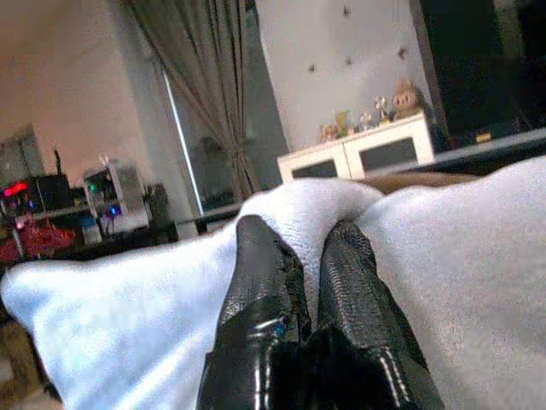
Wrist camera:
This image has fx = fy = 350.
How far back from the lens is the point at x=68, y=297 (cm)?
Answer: ~10.6 cm
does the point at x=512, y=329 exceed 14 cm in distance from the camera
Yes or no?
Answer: No
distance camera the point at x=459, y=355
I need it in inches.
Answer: ~3.2 in
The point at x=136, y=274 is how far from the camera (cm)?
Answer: ~10.4 cm
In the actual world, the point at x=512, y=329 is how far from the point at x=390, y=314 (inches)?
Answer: ~1.7 in
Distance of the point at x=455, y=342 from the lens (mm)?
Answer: ~83 mm
